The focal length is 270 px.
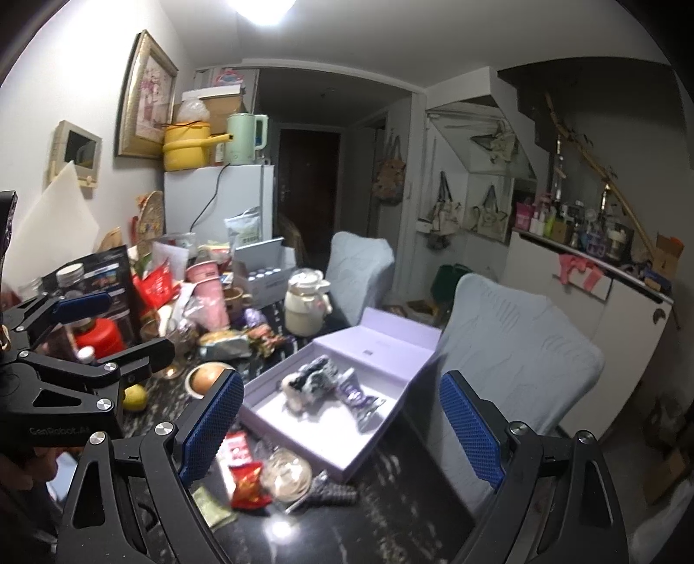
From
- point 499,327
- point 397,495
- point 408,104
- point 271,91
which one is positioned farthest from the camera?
point 271,91

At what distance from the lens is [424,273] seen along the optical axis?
7.528ft

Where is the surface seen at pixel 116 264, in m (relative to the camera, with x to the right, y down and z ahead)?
(-0.473, -0.067, 0.409)

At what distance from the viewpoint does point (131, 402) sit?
1.129 feet

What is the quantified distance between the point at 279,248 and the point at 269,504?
78.0 centimetres

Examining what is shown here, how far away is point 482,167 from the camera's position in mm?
2029

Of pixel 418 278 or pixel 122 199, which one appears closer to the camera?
pixel 122 199

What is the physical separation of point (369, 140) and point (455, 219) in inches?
67.56

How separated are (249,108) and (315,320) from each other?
1.626m

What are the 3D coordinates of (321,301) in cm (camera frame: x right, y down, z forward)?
(-5.1, 1.3, 65.9)

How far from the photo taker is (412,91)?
5.205 feet

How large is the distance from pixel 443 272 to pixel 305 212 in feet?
8.235

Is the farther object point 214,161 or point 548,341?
point 214,161

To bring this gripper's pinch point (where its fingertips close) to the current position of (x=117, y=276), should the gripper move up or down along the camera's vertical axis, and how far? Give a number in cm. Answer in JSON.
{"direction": "up", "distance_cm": 7.9}

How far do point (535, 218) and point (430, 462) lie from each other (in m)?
1.630

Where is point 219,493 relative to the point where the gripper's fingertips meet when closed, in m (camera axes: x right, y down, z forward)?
(-0.175, 0.243, 0.144)

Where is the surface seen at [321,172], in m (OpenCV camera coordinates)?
(-0.309, -1.874, 3.725)

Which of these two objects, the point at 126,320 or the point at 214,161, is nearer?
the point at 126,320

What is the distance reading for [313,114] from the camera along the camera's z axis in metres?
2.841

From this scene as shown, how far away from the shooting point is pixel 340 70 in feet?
4.577

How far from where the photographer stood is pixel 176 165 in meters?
0.882

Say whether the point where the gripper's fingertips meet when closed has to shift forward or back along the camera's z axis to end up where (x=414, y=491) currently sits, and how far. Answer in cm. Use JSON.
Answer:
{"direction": "forward", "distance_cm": 17.8}

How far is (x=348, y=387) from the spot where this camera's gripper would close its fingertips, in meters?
0.346

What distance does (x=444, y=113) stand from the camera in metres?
1.731

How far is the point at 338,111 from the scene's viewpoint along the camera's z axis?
265.5 cm

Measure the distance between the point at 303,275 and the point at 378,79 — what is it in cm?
180.5

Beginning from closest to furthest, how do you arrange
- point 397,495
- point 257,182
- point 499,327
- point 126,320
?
1. point 397,495
2. point 126,320
3. point 499,327
4. point 257,182
